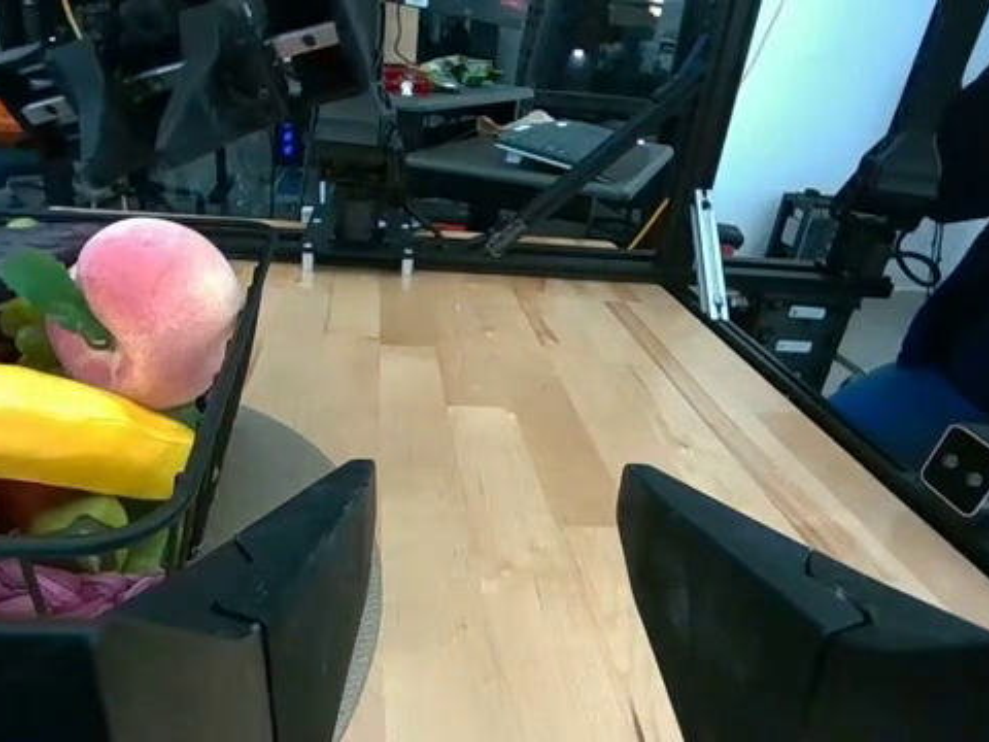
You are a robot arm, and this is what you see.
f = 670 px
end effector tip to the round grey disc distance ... 33.2 cm
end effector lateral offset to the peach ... left: 12.2 cm
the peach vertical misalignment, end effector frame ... up: 0.4 cm
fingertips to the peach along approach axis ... 15.8 cm
